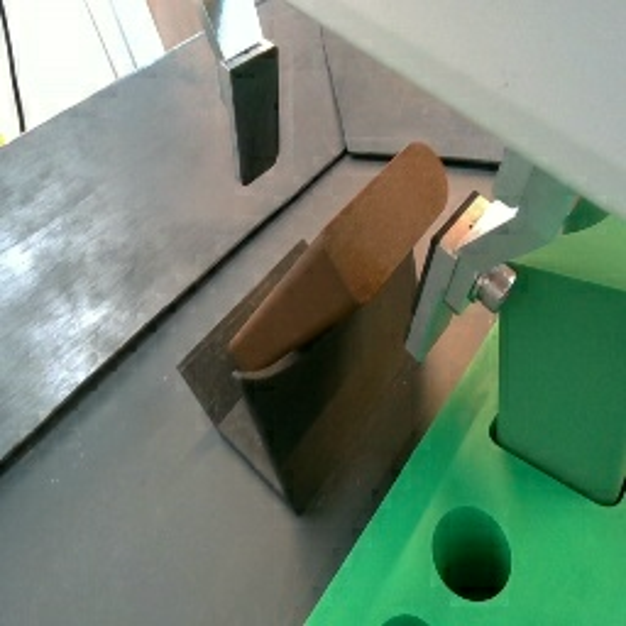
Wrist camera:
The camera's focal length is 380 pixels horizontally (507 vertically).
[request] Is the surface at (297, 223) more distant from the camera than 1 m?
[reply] no
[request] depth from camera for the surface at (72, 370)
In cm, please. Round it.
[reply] about 33 cm
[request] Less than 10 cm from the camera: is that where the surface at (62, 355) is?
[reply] no
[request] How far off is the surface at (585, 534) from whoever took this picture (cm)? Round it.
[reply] about 11 cm
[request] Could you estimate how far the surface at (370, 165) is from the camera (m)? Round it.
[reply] about 0.44 m
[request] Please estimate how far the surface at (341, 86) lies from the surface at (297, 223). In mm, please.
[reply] about 178 mm
